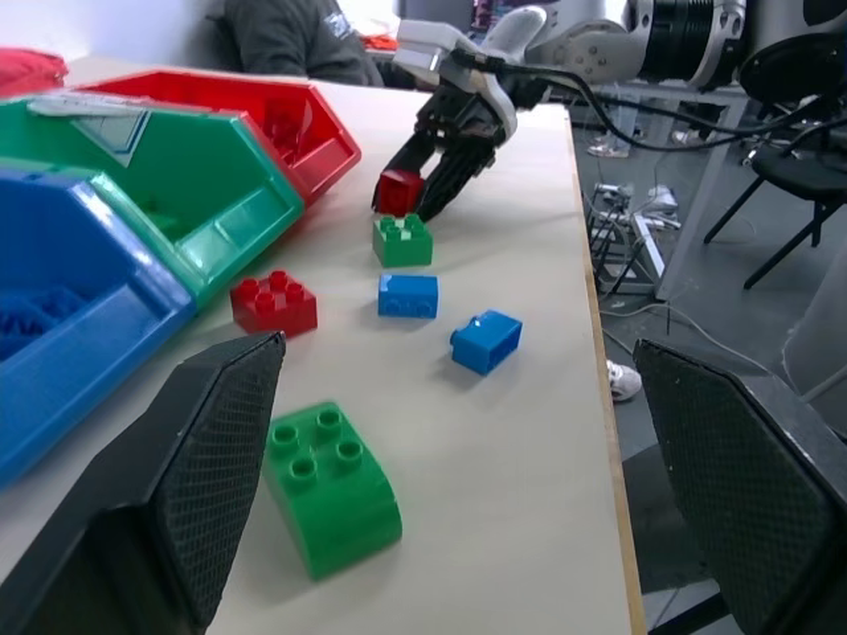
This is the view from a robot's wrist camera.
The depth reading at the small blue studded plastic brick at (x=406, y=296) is 268 millimetres.
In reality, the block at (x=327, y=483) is 33 millimetres wide.
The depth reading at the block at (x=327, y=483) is 160 millimetres.
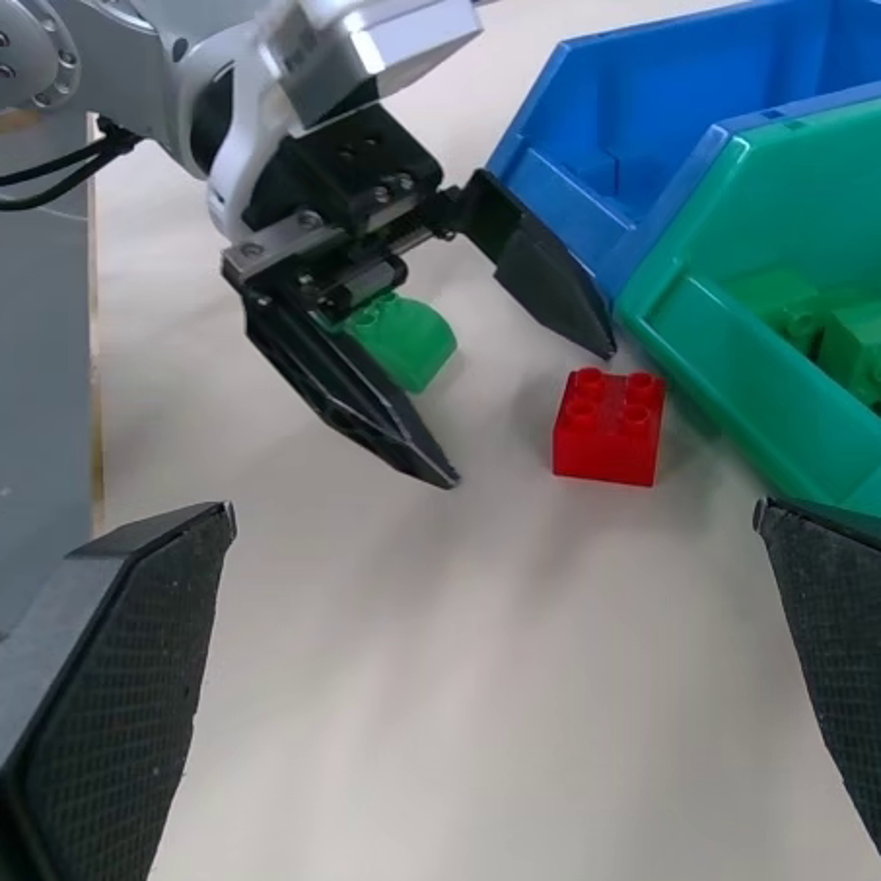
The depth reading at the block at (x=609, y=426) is 229 millimetres.
